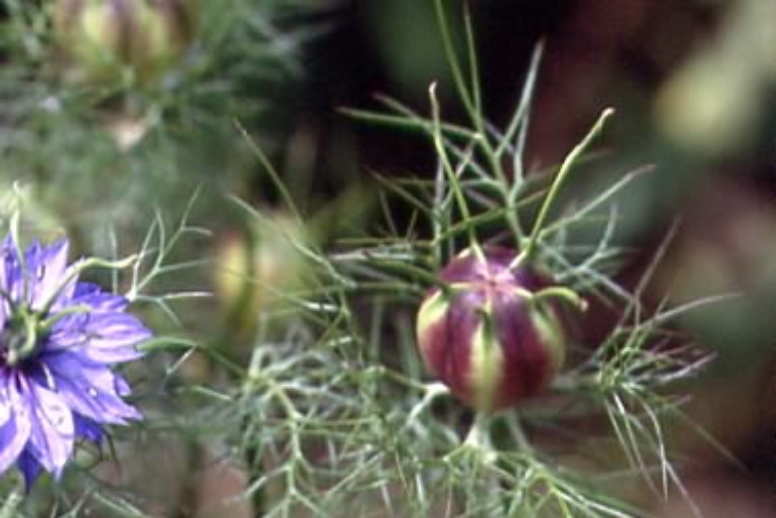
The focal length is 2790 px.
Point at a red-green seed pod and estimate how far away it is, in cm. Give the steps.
Position in the image: (493, 329)
Opposite edges: (477, 251), (508, 405)
Size in the image = sqrt((508 - 477)^2 + (405 - 251)^2) = 157 px
Real size: about 2.4 cm
Distance from the camera = focal length * real size / size in the image = 2790 * 2.4 / 157 = 42.6 cm
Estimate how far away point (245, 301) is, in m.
0.515
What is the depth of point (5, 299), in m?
0.413
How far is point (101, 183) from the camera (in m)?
0.559
